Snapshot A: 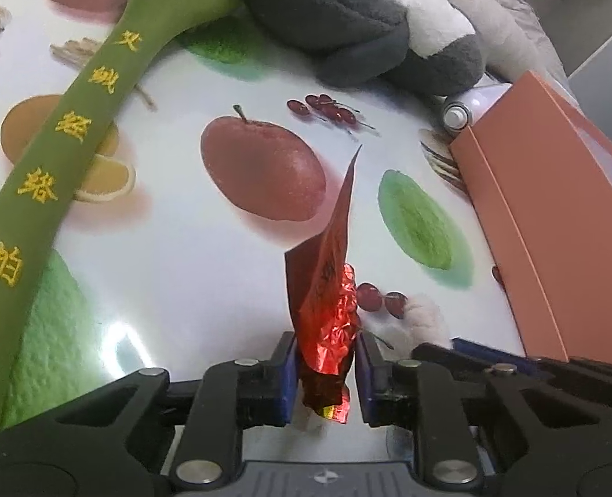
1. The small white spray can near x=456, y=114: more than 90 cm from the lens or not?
Nope
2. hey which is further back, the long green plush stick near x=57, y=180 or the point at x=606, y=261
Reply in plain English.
Looks like the point at x=606, y=261.
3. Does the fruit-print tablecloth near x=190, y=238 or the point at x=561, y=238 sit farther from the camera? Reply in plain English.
The point at x=561, y=238 is further.
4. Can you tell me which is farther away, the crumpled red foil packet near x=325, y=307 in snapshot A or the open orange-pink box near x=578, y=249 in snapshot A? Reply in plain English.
The farther one is the open orange-pink box.
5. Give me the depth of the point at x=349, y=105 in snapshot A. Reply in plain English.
The depth is 36.6 cm.
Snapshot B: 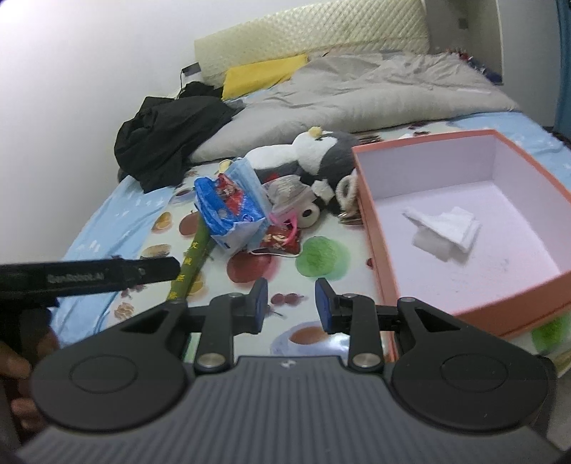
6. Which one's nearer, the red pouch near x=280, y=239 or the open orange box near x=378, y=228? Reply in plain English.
The open orange box is closest.
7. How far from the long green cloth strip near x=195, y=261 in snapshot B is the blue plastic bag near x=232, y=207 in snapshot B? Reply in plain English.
Looks like 12.1 cm.
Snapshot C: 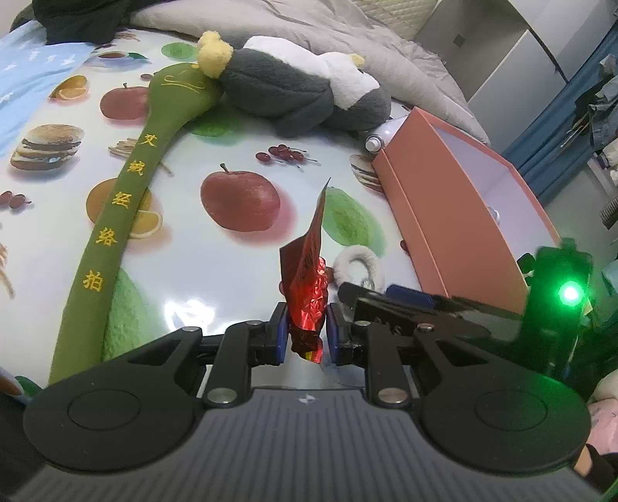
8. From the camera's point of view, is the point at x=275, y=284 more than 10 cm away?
Yep
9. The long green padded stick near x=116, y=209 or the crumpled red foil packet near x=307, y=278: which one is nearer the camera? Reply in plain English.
The crumpled red foil packet is nearer the lens.
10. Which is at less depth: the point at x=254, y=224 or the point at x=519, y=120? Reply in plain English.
The point at x=254, y=224, I think.
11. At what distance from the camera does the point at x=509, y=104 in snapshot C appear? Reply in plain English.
162.3 cm from the camera.
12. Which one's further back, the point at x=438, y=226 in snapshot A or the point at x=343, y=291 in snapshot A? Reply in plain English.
The point at x=438, y=226 in snapshot A is deeper.
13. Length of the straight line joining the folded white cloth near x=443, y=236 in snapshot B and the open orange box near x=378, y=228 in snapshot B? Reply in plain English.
14.8 cm
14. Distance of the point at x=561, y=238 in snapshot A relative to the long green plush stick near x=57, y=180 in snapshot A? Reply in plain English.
32.4 cm or so.
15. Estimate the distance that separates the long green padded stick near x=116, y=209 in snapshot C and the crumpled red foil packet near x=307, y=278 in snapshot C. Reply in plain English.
Looks like 16.4 cm.
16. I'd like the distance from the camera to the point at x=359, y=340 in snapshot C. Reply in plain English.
About 10.3 cm.
